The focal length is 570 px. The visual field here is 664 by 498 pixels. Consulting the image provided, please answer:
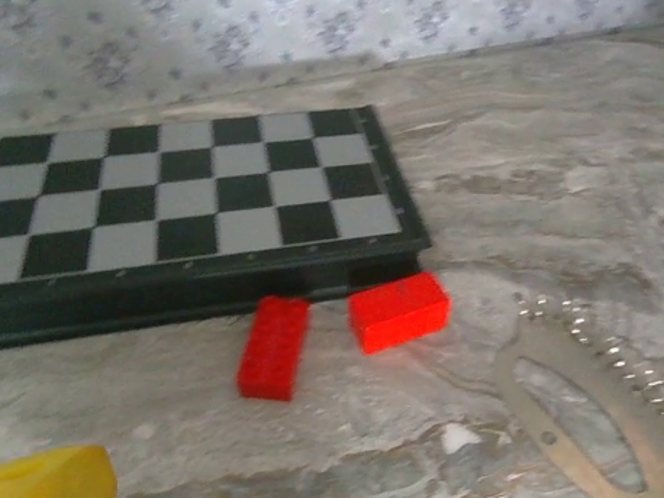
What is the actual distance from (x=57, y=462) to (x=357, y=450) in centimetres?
25.2

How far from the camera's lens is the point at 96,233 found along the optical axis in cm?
38.9

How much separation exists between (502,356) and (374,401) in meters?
0.090

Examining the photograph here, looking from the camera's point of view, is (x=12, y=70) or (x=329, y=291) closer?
(x=329, y=291)

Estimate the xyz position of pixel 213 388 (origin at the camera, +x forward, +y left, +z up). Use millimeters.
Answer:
(349, 70, -84)

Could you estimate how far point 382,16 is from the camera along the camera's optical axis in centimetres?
62.6

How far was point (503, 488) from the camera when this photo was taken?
29.9 centimetres

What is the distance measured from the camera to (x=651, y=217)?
45.5cm

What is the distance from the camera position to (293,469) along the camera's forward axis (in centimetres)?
31.1

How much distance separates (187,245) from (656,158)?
43.2 cm

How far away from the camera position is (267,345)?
344 millimetres

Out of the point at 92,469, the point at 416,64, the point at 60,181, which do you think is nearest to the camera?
the point at 92,469

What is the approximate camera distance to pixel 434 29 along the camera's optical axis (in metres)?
0.658

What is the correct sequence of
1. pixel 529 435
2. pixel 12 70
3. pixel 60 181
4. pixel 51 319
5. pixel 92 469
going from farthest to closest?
1. pixel 12 70
2. pixel 60 181
3. pixel 51 319
4. pixel 529 435
5. pixel 92 469

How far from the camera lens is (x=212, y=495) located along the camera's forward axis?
0.302m

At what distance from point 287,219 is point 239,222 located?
0.032m

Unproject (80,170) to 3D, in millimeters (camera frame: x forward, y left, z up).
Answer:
(437, 183, 58)

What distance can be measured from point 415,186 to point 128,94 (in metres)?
0.307

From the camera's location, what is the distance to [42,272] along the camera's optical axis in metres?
0.364

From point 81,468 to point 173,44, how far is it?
1.797 feet

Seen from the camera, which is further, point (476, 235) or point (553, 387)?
point (476, 235)

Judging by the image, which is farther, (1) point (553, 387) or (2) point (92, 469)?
(1) point (553, 387)

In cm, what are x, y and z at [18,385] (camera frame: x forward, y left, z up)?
(35.4, 18.6, -8.2)
